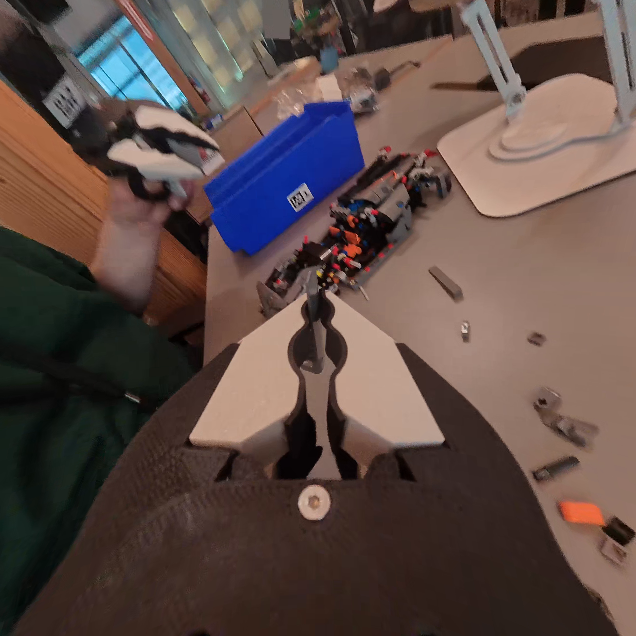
In this image, the depth of point column 517, row 272 is roughly 22.9 cm.
Between the long lego chassis at column 371, row 220 and point column 230, row 238, the object deeper in the scene is point column 230, row 238.
The bench at column 516, row 275 is at a depth of 22.8 cm.
The depth of point column 515, row 4 minus the depth of point column 109, row 247 comes out to 169.5 cm.
